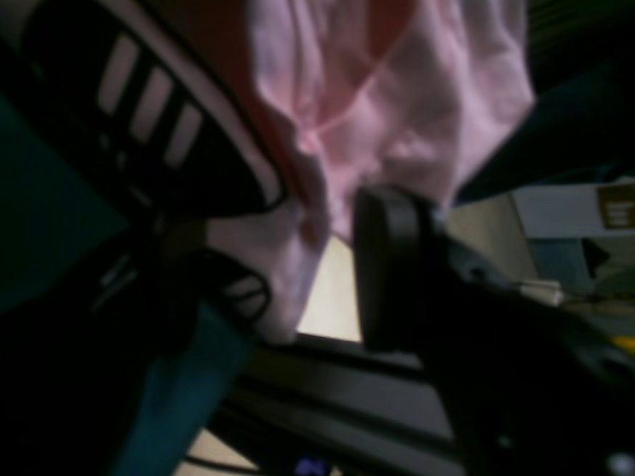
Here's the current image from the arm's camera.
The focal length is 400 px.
Depth reading at the spot at pixel [301, 360], in cm? Roughly is fine. 25
At what distance from the camera does the spot at pixel [6, 146] appear, in cm? Roughly is fine. 9
What's the distance to the spot at pixel [16, 292] from the camera position, in cm? Roughly is fine. 9
Give the depth of the spot at pixel [44, 216] relative to the camera. Report lengths in cm. Roughly is fine. 10
What depth would a depth sensor at the camera report for the spot at pixel [609, 99], in cm? Roughly is fine. 69
If you measured straight from the spot at pixel [301, 360] to the spot at pixel [44, 238] with a ruler, what would you get, in cm? Roughly is fine. 18
Find the real distance, not the image one, between the spot at pixel [44, 216] and the spot at pixel [16, 292]. Report lengths in cm. Roughly is fine. 2
